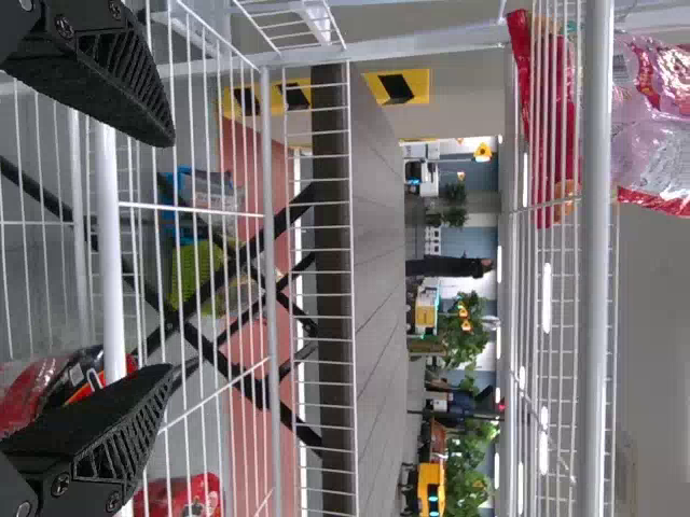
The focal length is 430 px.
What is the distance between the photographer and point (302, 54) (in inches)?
17.78
